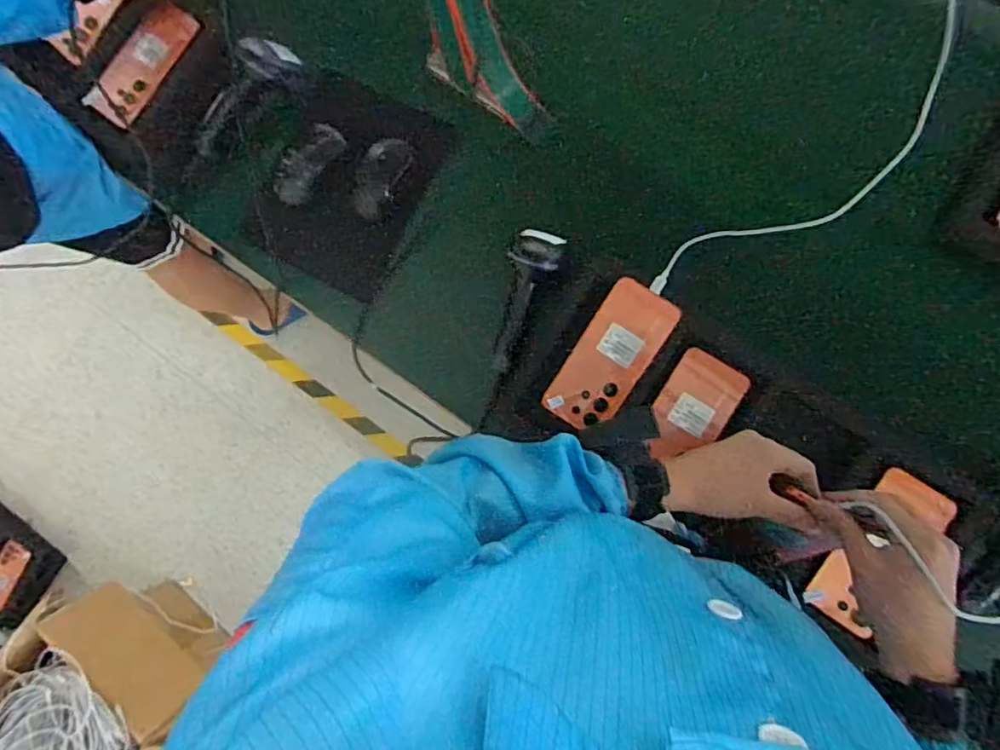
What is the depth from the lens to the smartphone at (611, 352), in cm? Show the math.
Opposite edges: (653, 292), (567, 423)
True span across the line of sight ≈ 17.3 cm
Span in the image = √((653 - 567)² + (423 - 292)²) = 157 px
Focal length ≈ 590 px
Depth = focal length × true span / span in the image = 590 × 17.3 / 157 = 65.0 cm
